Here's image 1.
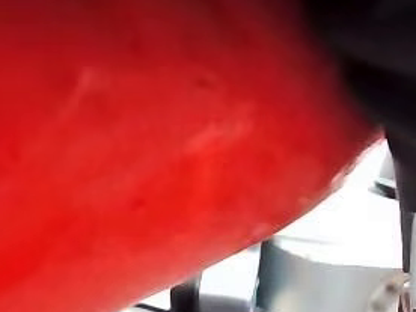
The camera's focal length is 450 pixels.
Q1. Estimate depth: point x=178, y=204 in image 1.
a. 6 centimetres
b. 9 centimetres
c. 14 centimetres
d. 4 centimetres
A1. a

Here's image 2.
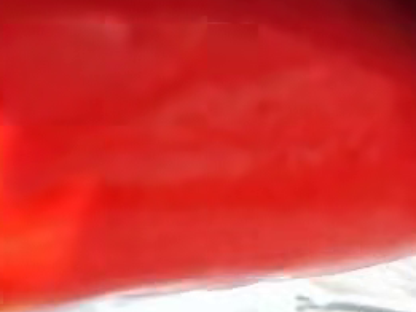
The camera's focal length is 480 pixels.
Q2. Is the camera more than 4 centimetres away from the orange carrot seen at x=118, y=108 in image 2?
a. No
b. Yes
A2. b

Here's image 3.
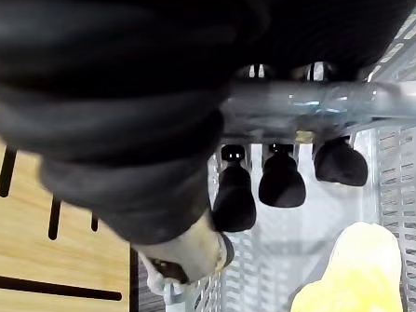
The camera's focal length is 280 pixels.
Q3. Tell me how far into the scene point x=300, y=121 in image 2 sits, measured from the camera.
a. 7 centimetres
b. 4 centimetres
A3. a

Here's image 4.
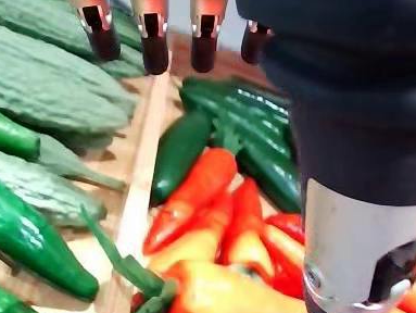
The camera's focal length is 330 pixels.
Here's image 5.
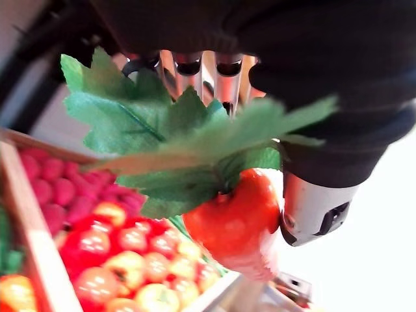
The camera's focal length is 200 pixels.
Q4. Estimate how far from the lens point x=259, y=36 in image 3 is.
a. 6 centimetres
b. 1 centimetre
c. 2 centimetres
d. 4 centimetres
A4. a

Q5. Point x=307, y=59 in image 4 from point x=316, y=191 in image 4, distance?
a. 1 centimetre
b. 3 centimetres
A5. b

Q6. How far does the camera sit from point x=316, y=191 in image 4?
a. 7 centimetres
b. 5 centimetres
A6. a

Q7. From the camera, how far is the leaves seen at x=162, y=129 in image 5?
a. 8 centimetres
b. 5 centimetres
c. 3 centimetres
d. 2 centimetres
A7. a

